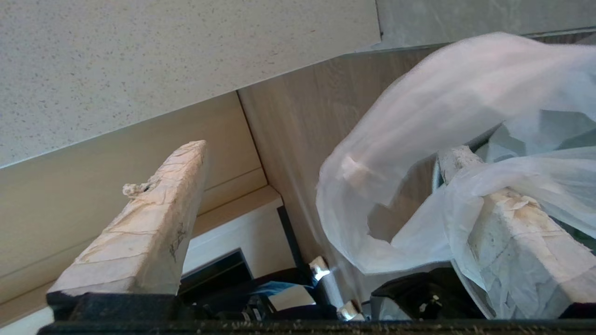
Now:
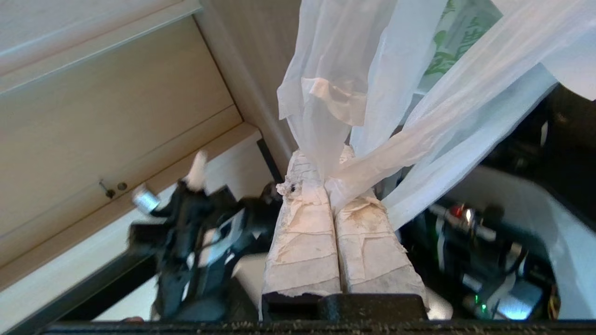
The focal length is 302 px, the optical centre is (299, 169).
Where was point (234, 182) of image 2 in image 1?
[249, 245]
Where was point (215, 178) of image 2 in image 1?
[229, 240]
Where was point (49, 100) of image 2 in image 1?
[92, 148]
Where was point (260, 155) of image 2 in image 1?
[279, 222]
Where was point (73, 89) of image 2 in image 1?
[115, 140]
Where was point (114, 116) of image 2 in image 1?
[146, 168]
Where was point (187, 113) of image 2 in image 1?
[215, 171]
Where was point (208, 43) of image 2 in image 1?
[245, 110]
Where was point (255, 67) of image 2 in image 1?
[281, 141]
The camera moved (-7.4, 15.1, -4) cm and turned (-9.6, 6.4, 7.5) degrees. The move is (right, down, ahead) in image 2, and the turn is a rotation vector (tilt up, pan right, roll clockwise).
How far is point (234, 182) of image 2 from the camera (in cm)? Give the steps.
Same point in image 1: (249, 245)
Lens distortion: small
Corrected for the turn = (249, 245) rotated by (9.6, -6.4, -7.5) degrees = (223, 202)
Disparity in y = 202 - 182 = 20 px
Pixels from centre = 202 - 169 = 33 px
Depth = (focal length * move down - pixels from centre * move ahead) / disparity = (302 * 15.1 - 33 * (-4)) / 20 = (4560.2 - (-132)) / 20 = 4692.2 / 20 = 234.6 cm
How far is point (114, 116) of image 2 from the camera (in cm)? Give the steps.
Same point in image 1: (146, 168)
Lens distortion: small
Corrected for the turn = (146, 168) rotated by (9.6, -6.4, -7.5) degrees = (97, 139)
Disparity in y = 139 - 116 = 23 px
Pixels from centre = 139 - 169 = -30 px
Depth = (focal length * move down - pixels from centre * move ahead) / disparity = (302 * 15.1 - (-30) * (-4)) / 23 = (4560.2 - 120) / 23 = 4440.2 / 23 = 193.1 cm
